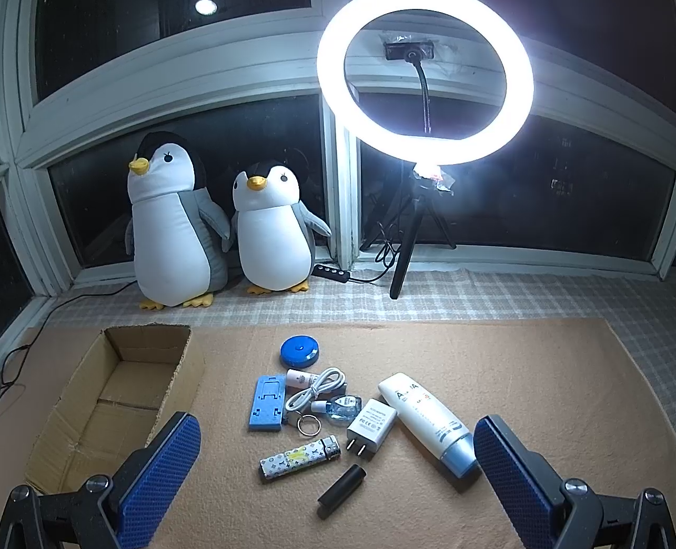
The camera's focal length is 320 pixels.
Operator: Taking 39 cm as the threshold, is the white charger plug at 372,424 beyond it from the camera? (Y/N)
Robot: N
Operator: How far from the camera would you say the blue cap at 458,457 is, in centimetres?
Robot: 25.3 cm, roughly.
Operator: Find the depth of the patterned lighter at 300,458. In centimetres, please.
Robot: The camera is 27.7 cm from the patterned lighter at 300,458.
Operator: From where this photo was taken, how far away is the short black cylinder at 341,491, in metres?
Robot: About 0.244 m from the camera.
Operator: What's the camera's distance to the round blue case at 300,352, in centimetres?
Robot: Somewhere near 40.2 cm.
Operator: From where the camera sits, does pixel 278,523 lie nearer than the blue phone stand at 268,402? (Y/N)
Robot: Y
